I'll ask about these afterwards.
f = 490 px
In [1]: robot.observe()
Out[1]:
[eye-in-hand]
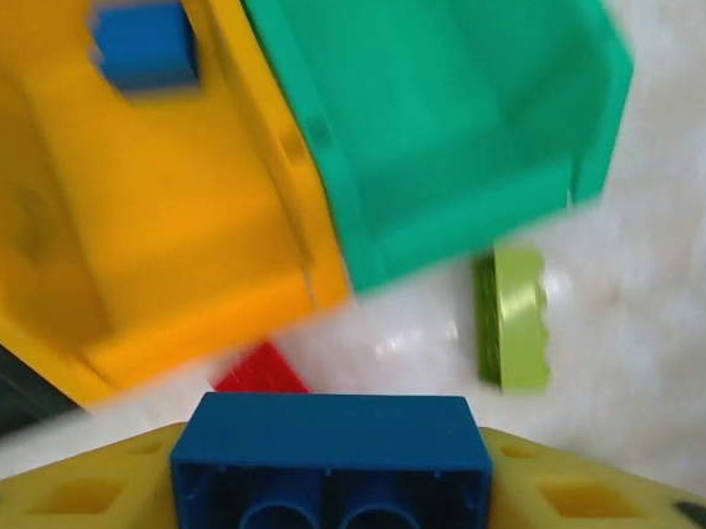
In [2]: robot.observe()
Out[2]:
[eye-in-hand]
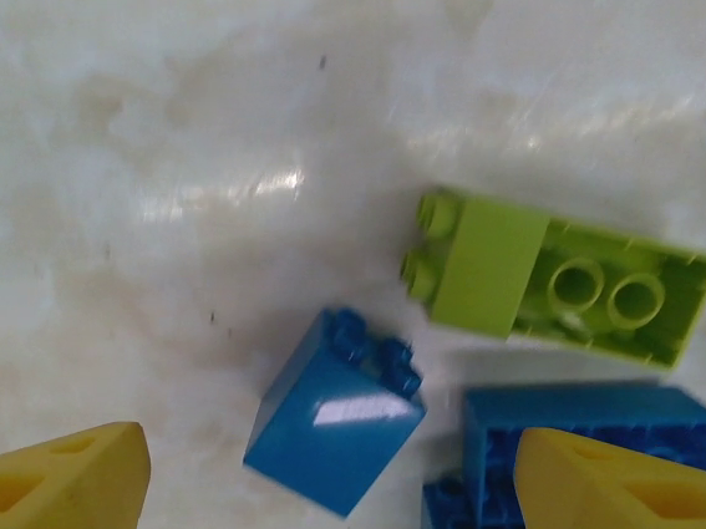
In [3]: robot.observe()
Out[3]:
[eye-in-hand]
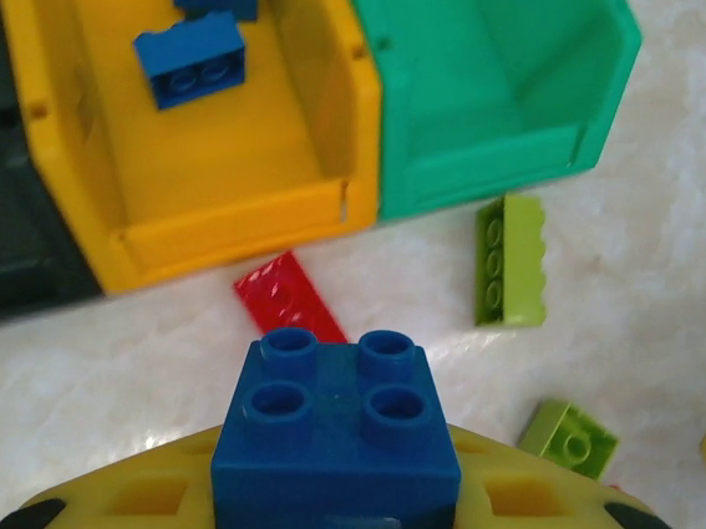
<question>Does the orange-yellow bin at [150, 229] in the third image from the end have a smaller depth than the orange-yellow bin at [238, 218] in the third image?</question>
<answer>no</answer>
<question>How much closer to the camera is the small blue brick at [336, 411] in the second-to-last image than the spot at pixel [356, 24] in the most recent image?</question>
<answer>6.7 centimeters</answer>
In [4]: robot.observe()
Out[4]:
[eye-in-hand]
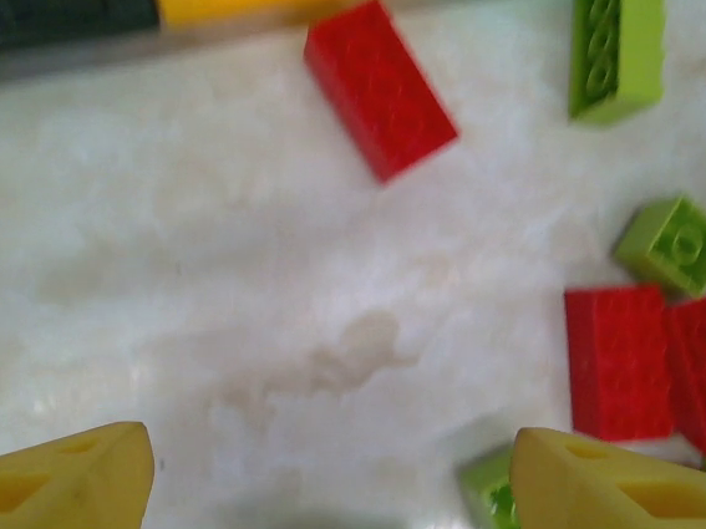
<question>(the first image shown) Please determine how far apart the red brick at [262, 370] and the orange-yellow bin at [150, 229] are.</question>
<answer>8.9 centimeters</answer>
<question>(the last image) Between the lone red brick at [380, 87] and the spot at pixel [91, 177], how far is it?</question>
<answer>11.5 centimeters</answer>
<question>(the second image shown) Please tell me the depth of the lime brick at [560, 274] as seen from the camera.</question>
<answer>13.0 centimeters</answer>
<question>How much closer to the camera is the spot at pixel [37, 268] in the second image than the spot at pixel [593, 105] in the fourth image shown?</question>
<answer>7.8 centimeters</answer>
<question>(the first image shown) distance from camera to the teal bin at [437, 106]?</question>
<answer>25.3 centimeters</answer>
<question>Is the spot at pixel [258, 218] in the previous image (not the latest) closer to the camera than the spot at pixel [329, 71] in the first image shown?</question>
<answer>yes</answer>
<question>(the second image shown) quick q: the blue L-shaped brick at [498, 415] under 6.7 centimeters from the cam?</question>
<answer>no</answer>
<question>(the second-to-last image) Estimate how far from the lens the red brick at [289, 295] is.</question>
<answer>21.9 centimeters</answer>
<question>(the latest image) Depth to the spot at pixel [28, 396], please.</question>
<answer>17.0 centimeters</answer>
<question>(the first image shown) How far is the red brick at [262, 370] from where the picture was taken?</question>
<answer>21.1 centimeters</answer>
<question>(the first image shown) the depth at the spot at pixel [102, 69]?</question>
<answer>20.8 centimeters</answer>
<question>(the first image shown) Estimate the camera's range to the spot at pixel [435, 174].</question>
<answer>24.9 centimeters</answer>
